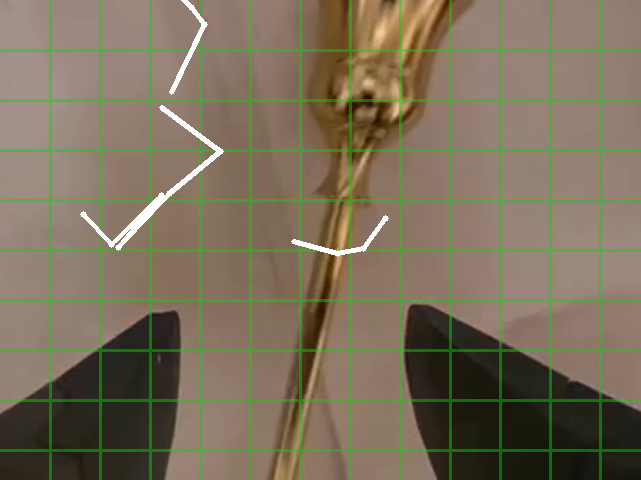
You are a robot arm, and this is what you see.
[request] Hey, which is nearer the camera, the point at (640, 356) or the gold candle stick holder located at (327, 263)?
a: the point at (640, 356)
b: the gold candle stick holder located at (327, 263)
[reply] b
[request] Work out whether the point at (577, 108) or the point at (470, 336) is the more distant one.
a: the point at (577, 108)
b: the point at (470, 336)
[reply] a
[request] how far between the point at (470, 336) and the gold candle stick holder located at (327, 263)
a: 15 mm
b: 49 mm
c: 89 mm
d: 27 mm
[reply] b
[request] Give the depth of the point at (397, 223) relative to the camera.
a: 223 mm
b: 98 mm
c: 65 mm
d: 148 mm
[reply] d
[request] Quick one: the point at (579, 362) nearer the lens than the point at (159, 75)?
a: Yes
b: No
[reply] b
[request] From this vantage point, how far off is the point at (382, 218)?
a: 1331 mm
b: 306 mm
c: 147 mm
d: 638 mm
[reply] c
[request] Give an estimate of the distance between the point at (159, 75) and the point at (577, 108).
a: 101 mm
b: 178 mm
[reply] a
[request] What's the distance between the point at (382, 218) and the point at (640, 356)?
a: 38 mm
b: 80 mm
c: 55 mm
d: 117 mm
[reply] b
